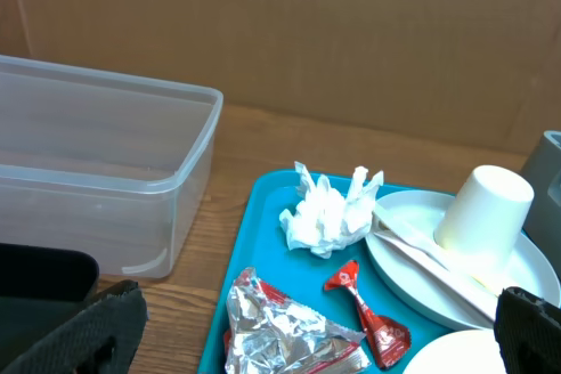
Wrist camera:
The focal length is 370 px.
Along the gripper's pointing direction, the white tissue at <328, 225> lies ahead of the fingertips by 7.9 inches.
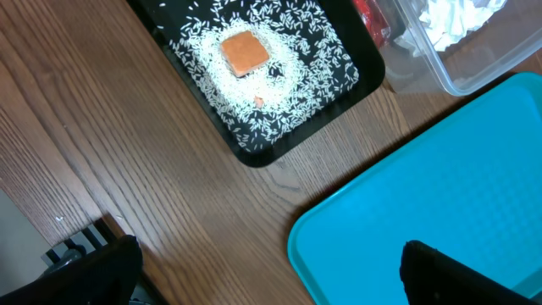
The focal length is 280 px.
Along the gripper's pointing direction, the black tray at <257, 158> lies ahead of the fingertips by 8.3 inches.
